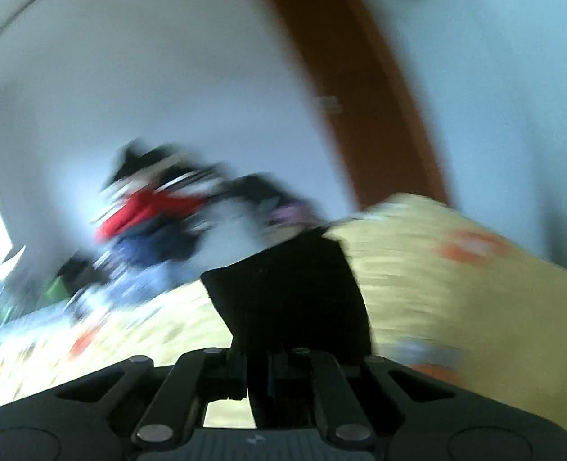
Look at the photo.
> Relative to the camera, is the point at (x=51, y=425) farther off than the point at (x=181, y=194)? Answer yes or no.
no
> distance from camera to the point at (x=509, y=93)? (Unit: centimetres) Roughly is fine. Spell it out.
sixty-two centimetres
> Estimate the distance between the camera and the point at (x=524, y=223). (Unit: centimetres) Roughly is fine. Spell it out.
seventy-seven centimetres
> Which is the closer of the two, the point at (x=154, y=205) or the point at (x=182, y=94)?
the point at (x=154, y=205)
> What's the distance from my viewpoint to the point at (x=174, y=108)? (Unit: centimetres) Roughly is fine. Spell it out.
two hundred thirty-three centimetres
